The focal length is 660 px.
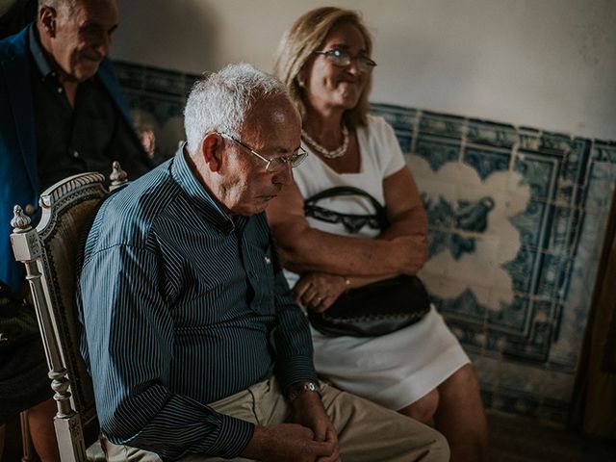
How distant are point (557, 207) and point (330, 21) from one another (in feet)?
3.29

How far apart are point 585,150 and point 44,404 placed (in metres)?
1.83

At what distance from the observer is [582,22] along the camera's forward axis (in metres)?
2.08

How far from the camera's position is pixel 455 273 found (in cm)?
244

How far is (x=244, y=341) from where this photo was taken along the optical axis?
1.45m

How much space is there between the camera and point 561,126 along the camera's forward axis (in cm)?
218

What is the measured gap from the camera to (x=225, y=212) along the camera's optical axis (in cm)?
137

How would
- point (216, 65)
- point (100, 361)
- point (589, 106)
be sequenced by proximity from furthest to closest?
point (216, 65), point (589, 106), point (100, 361)

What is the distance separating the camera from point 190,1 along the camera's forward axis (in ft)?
8.22

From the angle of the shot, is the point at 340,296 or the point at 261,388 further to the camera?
the point at 340,296

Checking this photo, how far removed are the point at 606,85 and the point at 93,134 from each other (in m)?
1.71

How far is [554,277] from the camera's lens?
7.60 feet

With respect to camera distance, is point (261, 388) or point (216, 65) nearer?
point (261, 388)

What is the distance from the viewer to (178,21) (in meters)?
2.54

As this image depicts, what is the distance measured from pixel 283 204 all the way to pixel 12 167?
82 centimetres

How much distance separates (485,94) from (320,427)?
1.33 m

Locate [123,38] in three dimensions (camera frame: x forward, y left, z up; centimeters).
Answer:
(263, 74, 77)

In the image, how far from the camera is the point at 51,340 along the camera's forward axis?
1.28 meters

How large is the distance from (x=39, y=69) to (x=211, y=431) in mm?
1385

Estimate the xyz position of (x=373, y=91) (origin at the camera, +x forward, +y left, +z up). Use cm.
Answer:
(236, -24, 50)

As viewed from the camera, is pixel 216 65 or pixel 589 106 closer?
pixel 589 106

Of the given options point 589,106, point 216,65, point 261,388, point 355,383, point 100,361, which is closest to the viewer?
point 100,361

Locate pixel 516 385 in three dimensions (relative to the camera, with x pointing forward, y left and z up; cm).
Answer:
(248, -79, -59)
